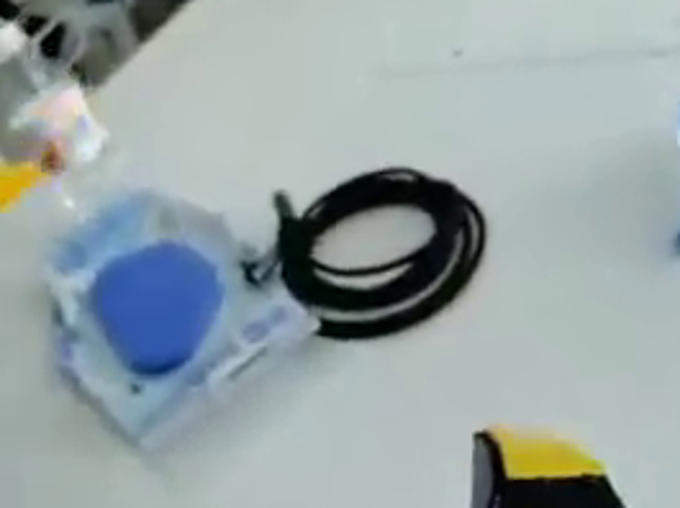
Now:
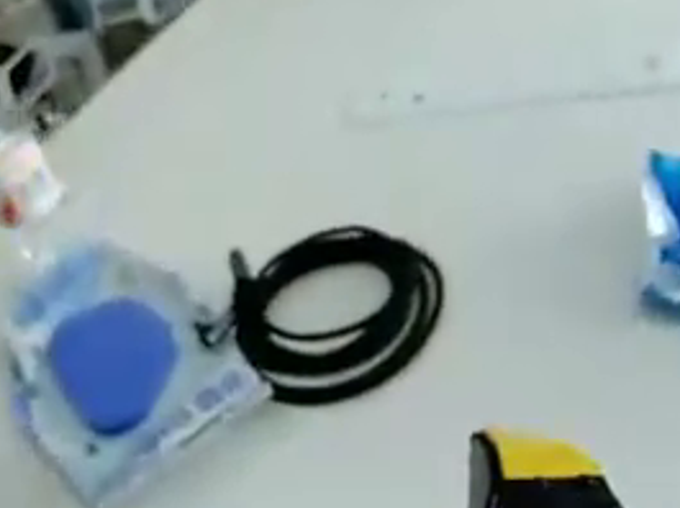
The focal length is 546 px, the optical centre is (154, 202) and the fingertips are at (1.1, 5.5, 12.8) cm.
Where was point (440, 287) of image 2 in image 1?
[482, 228]
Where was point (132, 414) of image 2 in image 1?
[176, 354]
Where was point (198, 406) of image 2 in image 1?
[246, 339]
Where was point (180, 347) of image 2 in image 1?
[225, 287]
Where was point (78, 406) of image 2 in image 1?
[121, 348]
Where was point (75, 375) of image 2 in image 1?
[118, 318]
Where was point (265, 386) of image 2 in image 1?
[312, 320]
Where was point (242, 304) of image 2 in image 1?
[287, 242]
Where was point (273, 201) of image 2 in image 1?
[311, 148]
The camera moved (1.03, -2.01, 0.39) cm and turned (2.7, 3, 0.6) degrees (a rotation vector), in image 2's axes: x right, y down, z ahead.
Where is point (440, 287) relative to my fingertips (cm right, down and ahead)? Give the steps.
Match in image 1: (482, 228)
Lens distortion: too large to triangulate
Depth by eye ≈ 23.9 cm
Right of the camera ≈ 14.0 cm
Down from the camera ≈ 4.2 cm
From the fingertips = (right, down, depth) - fingertips = (14.0, 4.2, 23.9) - (1.1, 5.5, 12.8) = (12.9, -1.3, 11.1) cm
Would the fingertips close on that exact spot? no
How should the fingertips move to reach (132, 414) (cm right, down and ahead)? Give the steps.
Match in image 1: (176, 354)
Lens distortion: too large to triangulate
Depth by eye ≈ 26.8 cm
Right of the camera ≈ -1.1 cm
Down from the camera ≈ 11.0 cm
From the fingertips = (right, down, depth) - fingertips = (-1.1, 11.0, 26.8) - (1.1, 5.5, 12.8) = (-2.2, 5.5, 14.0) cm
Would the fingertips close on that exact spot? no
